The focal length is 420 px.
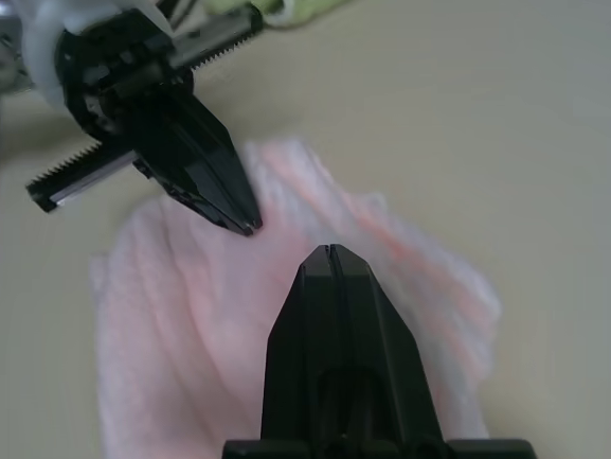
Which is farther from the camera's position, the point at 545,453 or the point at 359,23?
the point at 359,23

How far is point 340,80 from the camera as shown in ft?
0.902

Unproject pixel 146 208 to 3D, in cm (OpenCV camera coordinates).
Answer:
(-8.7, -1.2, 22.6)

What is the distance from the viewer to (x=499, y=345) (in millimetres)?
153

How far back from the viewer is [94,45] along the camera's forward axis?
180 millimetres

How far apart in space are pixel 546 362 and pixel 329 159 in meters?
0.137

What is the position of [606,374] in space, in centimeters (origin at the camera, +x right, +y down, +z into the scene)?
(10.1, 4.9, 14.1)

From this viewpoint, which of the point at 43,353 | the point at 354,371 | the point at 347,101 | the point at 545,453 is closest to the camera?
the point at 354,371

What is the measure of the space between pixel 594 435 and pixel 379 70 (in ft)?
0.735

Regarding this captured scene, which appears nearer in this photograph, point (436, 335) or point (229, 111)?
point (436, 335)

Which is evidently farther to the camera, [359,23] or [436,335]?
[359,23]

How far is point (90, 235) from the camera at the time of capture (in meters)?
0.225

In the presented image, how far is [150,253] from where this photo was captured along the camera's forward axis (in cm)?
20.5

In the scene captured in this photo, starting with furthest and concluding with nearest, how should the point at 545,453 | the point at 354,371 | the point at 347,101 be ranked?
the point at 347,101, the point at 545,453, the point at 354,371

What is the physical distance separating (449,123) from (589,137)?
2.62 inches

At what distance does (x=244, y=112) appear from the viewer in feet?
0.885

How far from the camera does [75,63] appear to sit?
0.178 meters

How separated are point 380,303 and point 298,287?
21mm

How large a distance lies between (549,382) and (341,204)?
4.35 inches

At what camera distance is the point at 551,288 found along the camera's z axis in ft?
0.534

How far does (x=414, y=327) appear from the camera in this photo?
0.161 meters

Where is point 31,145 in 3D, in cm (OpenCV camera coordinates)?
(-19.4, -5.9, 28.9)

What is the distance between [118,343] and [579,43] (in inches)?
12.08
